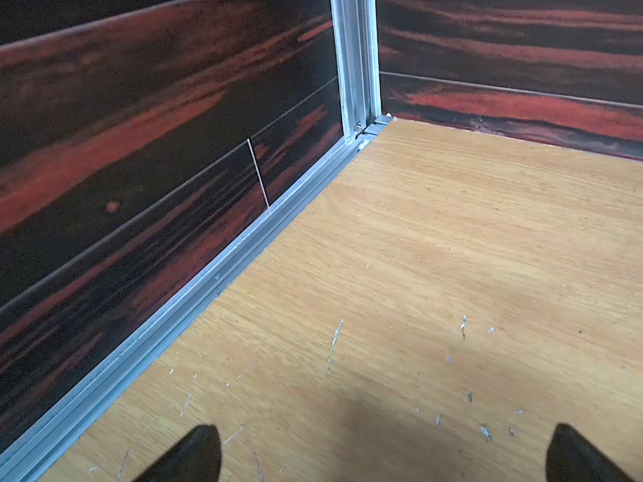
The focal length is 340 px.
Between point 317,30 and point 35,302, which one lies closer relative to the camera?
point 35,302

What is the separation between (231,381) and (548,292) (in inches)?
8.65

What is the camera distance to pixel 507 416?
16.7cm

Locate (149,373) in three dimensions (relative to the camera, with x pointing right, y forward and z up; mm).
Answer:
(-106, 234, -80)

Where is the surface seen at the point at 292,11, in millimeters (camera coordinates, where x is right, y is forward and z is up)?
(-26, 366, 220)

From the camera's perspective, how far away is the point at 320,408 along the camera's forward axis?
194 mm

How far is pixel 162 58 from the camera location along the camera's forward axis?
27.7 cm

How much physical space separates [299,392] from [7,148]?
209 mm

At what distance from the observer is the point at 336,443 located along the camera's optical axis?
0.586 ft

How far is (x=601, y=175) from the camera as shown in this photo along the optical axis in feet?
0.955

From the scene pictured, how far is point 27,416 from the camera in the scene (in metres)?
0.269

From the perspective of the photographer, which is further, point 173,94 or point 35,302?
point 173,94

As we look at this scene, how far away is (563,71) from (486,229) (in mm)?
204

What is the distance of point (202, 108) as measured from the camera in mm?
313

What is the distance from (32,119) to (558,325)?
0.340m

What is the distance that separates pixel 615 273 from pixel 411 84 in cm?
32.5

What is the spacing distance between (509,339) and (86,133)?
0.987 ft

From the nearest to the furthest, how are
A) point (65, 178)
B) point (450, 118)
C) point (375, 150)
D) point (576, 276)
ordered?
point (576, 276) < point (65, 178) < point (375, 150) < point (450, 118)

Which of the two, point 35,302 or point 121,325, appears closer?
point 35,302

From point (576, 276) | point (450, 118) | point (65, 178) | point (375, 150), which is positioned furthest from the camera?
point (450, 118)

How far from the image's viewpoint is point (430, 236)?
27.5 cm

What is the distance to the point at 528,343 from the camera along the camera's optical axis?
0.632 feet

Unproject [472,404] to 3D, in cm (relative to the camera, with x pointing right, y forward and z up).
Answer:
(8.6, 17.5, -8.6)
